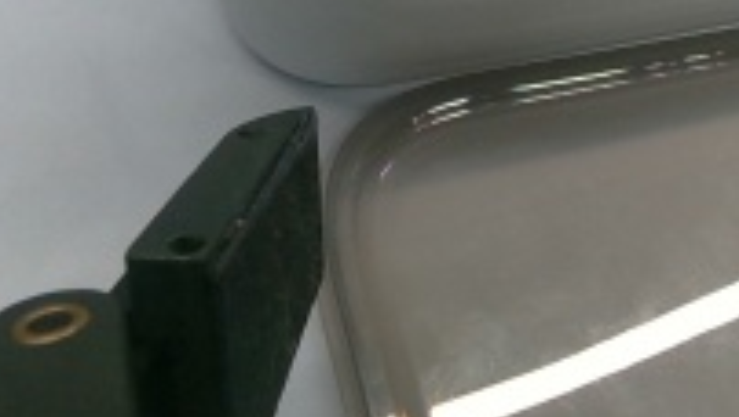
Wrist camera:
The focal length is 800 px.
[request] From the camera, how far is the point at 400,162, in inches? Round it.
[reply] ~6 inches
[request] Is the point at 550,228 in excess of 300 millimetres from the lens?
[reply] no
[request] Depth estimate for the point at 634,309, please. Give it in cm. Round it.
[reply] ~15 centimetres
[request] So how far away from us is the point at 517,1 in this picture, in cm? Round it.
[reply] ~16 centimetres
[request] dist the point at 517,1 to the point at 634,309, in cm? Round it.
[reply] ~6 centimetres
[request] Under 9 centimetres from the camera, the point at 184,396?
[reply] yes
